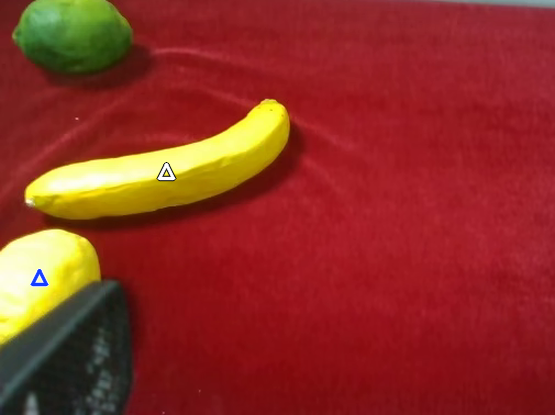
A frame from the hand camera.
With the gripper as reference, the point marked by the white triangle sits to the left.
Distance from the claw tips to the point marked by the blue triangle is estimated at 11.5 in.
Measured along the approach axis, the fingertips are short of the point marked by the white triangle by 12.0 in.
